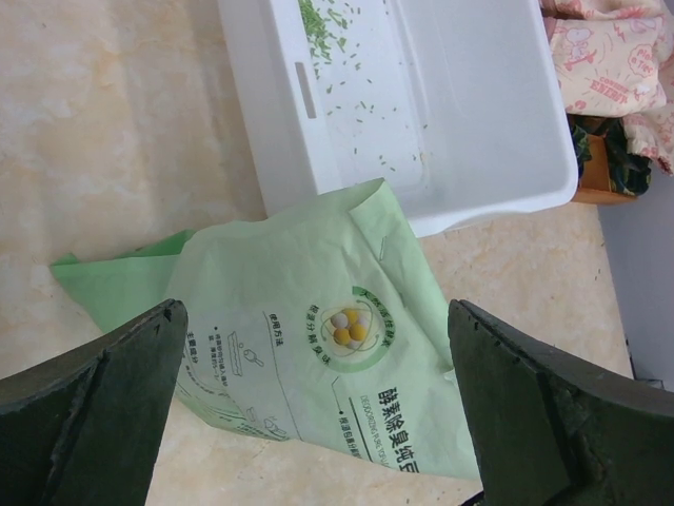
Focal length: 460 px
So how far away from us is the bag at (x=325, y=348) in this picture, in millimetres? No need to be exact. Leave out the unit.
234
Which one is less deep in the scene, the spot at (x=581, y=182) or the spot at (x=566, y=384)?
spot at (x=566, y=384)
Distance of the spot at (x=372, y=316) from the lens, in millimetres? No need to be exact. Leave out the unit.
228
